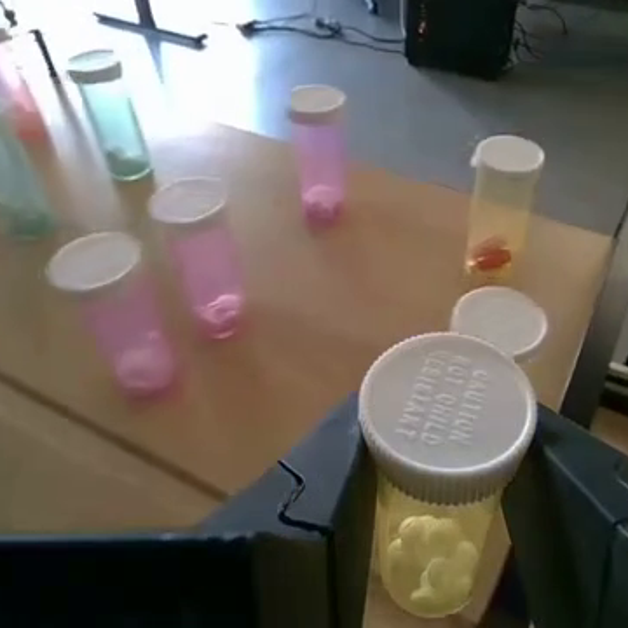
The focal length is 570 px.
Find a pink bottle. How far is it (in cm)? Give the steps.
Location: (191, 201)
Edge pixels: (173, 264), (236, 252)
Apparent span = sqrt((236 - 173)**2 + (264 - 252)**2) = 64 px
Real span ~ 2.3 cm
Depth = focal length * real span / apparent span = 570 * 2.3 / 64 = 20.5 cm
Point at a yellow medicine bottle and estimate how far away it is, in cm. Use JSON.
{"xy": [447, 393], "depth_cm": 8.4}
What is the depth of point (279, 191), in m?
0.306
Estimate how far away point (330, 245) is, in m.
0.275
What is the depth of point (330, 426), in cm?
8.6
